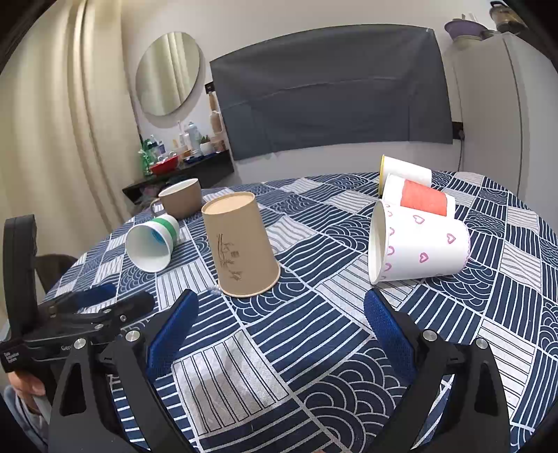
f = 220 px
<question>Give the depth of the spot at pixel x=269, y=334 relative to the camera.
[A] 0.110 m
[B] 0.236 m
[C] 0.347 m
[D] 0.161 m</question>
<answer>D</answer>
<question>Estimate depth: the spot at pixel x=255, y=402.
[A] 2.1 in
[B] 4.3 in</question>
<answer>B</answer>
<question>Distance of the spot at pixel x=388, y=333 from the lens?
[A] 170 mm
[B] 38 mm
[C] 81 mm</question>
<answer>C</answer>
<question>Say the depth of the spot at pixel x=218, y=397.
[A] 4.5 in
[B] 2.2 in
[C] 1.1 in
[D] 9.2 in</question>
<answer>A</answer>
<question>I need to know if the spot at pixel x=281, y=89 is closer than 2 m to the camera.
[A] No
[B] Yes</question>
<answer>B</answer>
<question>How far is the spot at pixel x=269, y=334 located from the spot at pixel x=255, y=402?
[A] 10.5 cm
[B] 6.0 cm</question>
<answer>B</answer>
